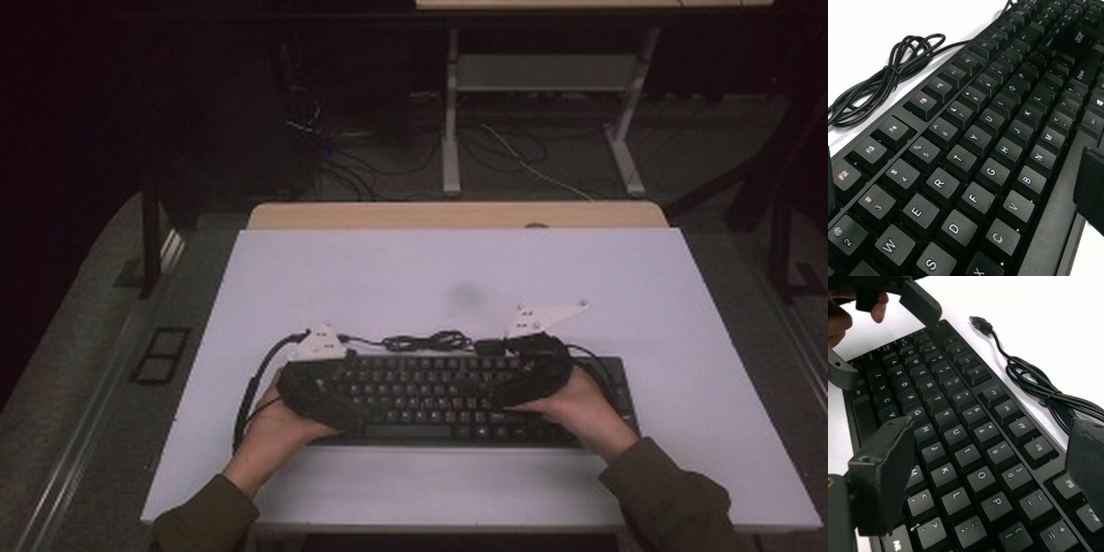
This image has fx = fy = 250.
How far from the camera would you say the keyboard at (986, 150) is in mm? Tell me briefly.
It's roughly 151mm from the lens.
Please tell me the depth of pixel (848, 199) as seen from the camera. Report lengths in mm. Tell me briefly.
Its depth is about 114mm.
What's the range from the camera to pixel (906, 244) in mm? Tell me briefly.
Looks like 107mm.
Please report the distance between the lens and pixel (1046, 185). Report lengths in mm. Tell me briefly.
Somewhere near 149mm.
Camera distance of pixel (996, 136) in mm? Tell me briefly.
It's 161mm away.
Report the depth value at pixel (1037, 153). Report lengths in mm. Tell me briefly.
158mm from the camera.
